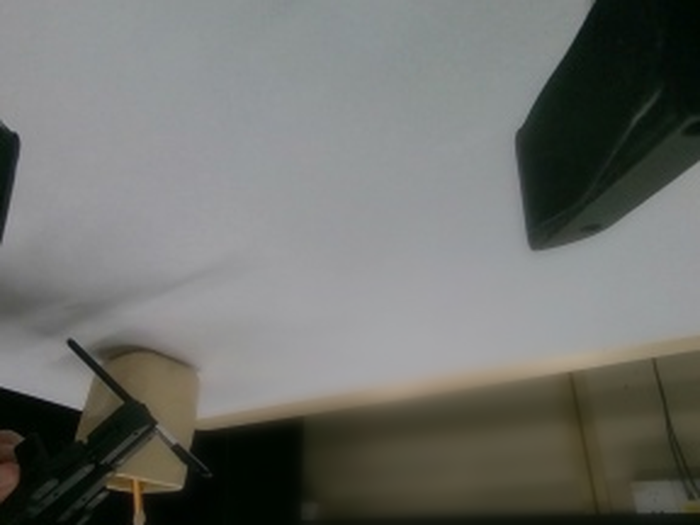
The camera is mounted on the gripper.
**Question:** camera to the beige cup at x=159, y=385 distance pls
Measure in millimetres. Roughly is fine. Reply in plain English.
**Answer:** The distance from the camera to the beige cup at x=159, y=385 is 460mm.

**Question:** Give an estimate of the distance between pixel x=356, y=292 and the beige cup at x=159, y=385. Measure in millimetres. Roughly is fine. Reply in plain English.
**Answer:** Pixel x=356, y=292 and the beige cup at x=159, y=385 are 215mm apart.

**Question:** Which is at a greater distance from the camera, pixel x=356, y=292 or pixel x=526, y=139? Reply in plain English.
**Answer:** Seen from the camera, of pixel x=356, y=292 and pixel x=526, y=139 the further one is pixel x=356, y=292.

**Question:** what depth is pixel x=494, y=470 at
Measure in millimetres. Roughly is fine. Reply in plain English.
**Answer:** Pixel x=494, y=470 appears at a camera distance of 1497mm.

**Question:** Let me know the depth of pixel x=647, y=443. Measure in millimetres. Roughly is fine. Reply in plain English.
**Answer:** The distance between the lens and pixel x=647, y=443 is 1298mm.

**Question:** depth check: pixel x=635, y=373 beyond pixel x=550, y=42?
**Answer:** Yes.

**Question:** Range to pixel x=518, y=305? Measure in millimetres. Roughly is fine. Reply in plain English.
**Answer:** Seen from the camera, pixel x=518, y=305 lies at a depth of 378mm.

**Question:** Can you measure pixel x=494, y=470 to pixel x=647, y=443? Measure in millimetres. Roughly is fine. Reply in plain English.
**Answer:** The distance of pixel x=494, y=470 from pixel x=647, y=443 is about 397mm.

